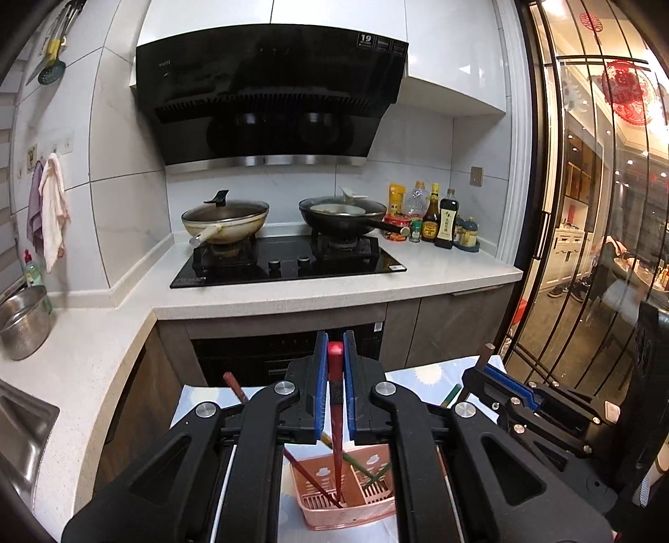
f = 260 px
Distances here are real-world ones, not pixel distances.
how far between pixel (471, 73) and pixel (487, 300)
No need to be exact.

91 cm.

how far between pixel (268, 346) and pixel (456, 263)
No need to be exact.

74 cm.

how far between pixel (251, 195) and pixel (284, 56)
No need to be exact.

63 cm.

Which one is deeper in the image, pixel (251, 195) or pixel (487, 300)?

Pixel (251, 195).

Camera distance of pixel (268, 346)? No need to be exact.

71 cm.

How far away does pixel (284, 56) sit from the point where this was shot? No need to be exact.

56 cm.

